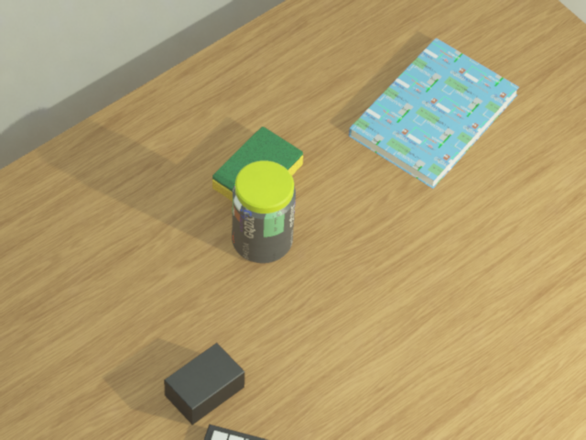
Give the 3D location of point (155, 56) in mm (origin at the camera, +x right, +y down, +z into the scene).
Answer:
(-188, -224, 2589)

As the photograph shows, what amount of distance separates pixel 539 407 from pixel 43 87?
765 millimetres

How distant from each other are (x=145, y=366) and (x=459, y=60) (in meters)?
0.614

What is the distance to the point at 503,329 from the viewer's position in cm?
230.1

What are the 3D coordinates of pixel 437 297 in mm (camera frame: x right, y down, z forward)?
(177, 95, 2324)

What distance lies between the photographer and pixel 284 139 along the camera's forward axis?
2.420 m

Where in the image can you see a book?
(433, 113)

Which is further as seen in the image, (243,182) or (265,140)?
(265,140)

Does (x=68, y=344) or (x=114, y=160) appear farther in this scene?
(x=114, y=160)

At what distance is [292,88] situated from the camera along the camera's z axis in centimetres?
250.3

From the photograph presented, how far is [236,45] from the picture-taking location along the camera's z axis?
2.541 metres

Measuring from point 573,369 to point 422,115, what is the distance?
1.327 feet

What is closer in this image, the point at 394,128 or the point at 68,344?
the point at 68,344

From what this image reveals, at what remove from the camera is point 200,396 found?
218.8 cm

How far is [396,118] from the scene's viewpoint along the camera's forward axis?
2.458 meters

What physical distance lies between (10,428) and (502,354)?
0.591 meters

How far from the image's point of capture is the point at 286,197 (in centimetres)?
225.2

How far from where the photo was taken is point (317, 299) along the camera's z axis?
2.316 meters

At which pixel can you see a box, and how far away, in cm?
[204, 383], 219.7 cm
